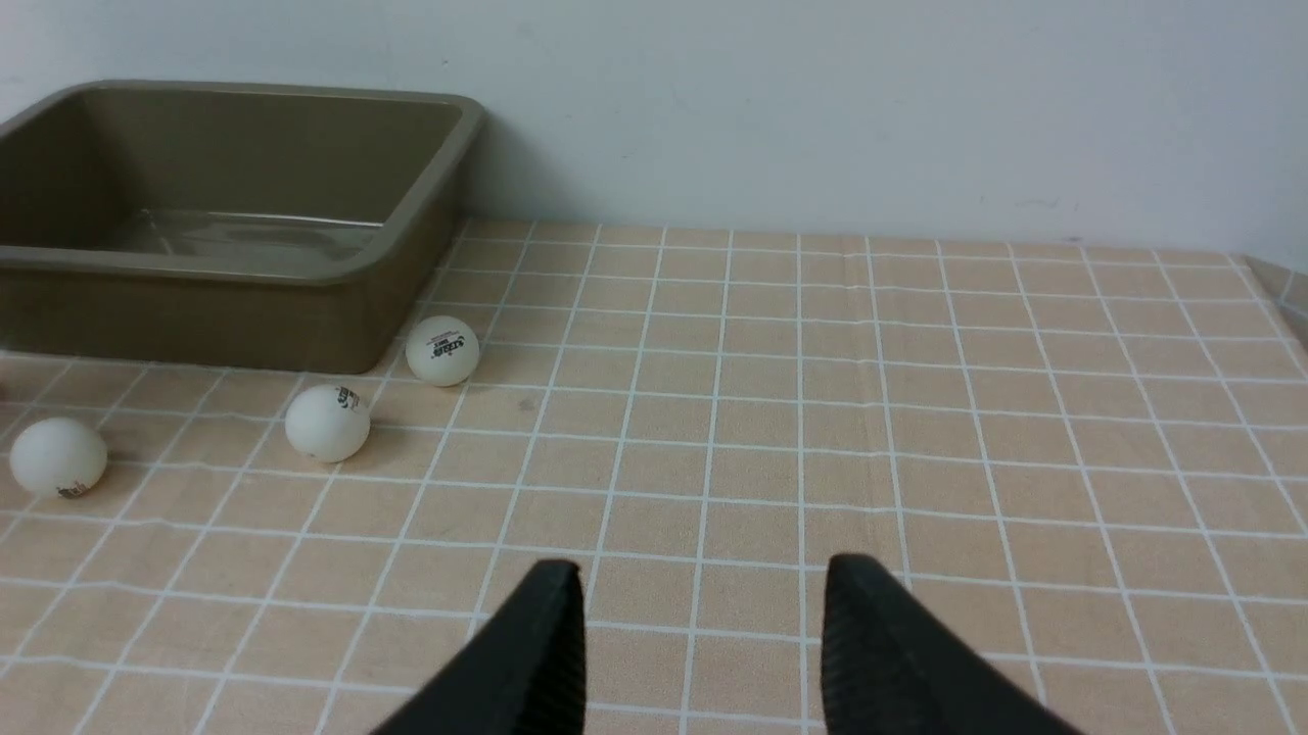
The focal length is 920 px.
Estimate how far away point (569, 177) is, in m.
0.656
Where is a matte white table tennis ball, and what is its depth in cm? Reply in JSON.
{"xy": [442, 350], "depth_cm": 50.8}
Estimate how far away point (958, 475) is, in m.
0.475
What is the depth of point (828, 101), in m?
0.600
